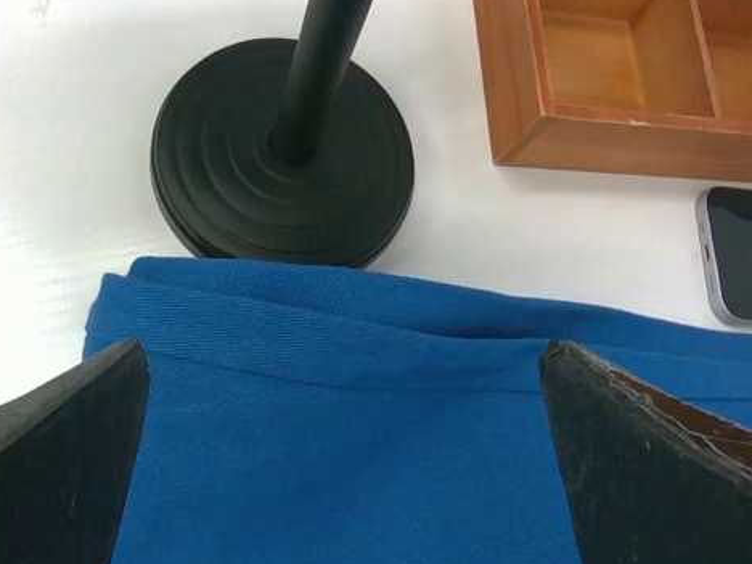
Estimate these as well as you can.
**Could you work out how far sideways the hand needs to shift to line up with the phone stand at 282,145? I need it in cm. Just the number. Positive means right.**
-2.6

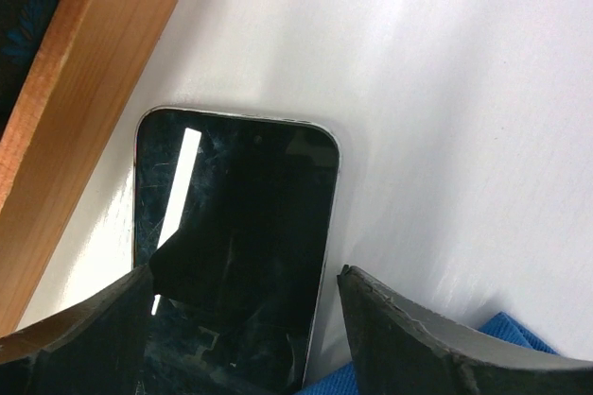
**Could you work out how far sideways the hand needs to shift to line up with the phone? I need it in cm. Just the number. Use signs: + is right.**
-0.3

